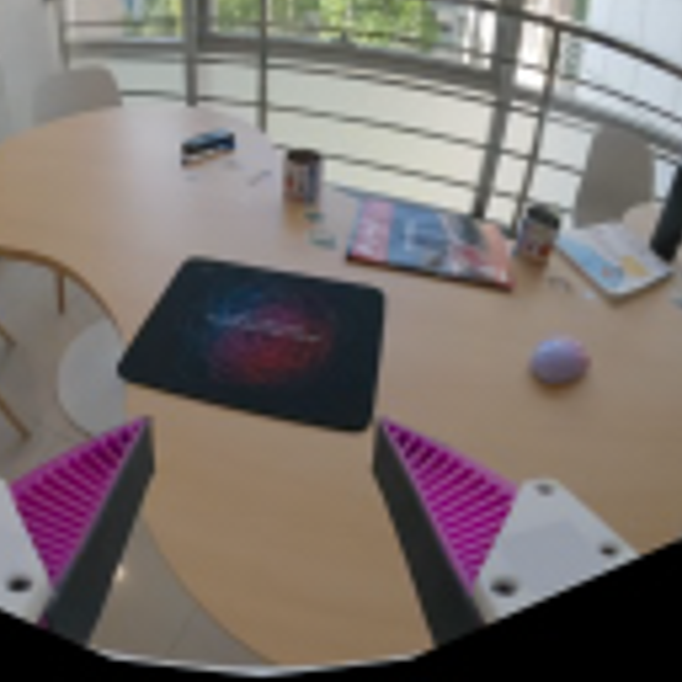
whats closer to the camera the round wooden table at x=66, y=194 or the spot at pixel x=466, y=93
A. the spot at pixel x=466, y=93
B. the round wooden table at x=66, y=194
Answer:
B
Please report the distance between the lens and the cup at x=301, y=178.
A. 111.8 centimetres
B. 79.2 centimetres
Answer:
B
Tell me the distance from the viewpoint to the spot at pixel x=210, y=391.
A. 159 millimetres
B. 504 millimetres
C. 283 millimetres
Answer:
B
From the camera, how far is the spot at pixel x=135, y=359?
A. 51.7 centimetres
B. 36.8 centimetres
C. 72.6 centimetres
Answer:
A
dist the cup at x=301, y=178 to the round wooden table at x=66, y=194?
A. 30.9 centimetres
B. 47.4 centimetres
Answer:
B
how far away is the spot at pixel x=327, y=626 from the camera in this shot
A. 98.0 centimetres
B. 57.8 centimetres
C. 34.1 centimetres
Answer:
C
